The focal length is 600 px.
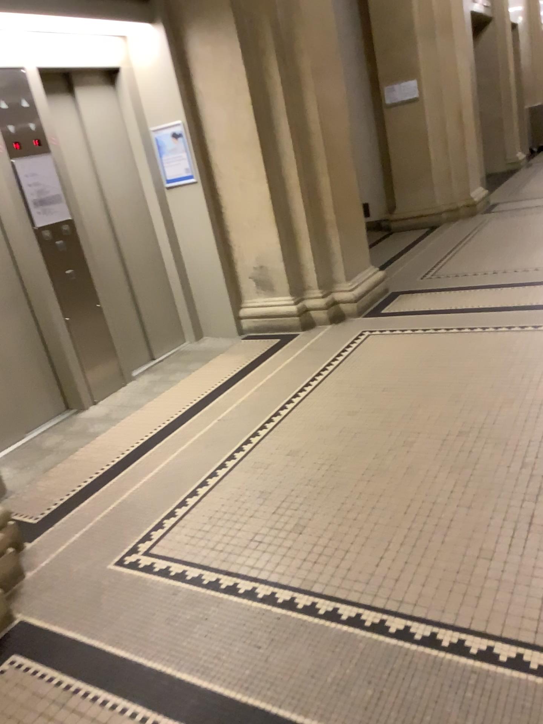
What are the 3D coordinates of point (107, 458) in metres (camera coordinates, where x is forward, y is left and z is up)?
(3.29, 0.90, -0.58)

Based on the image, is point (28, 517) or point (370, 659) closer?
point (370, 659)

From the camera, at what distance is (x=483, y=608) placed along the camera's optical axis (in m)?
1.77

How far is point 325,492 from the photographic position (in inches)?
100

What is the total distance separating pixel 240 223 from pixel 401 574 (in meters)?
3.37

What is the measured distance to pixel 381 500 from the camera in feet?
7.89

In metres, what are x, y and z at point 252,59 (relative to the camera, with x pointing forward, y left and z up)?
(4.28, 0.13, 2.12)

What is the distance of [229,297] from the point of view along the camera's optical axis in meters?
4.96

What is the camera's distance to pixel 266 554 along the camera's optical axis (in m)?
2.24

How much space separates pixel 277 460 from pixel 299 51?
3.13 metres

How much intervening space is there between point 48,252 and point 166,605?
2606mm

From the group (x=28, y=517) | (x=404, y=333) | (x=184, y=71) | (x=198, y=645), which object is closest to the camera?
(x=198, y=645)

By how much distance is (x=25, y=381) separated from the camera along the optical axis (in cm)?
391

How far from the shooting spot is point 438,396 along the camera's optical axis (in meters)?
3.16

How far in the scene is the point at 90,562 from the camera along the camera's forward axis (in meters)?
2.41

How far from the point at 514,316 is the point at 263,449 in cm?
210

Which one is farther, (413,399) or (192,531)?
(413,399)

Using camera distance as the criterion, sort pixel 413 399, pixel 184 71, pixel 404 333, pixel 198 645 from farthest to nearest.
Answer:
pixel 184 71
pixel 404 333
pixel 413 399
pixel 198 645

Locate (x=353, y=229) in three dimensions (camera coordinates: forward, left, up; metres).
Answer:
(4.95, -0.69, 1.04)

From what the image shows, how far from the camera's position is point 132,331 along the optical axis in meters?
4.73

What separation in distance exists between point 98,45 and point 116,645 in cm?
396

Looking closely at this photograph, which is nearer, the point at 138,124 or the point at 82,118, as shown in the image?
the point at 82,118

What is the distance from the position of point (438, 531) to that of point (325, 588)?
471 millimetres
